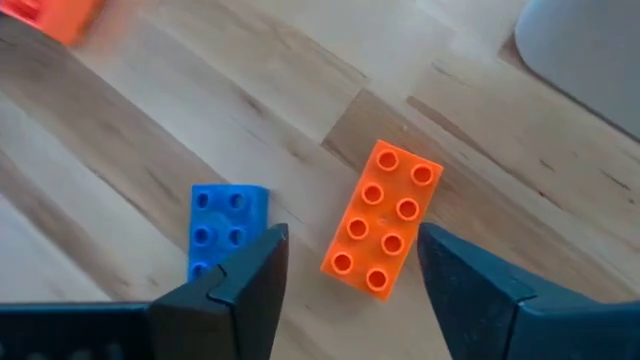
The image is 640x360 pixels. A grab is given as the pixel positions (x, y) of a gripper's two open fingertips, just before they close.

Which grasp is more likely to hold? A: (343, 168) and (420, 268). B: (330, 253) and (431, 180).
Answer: A

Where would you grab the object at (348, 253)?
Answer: [[328, 196], [432, 243]]

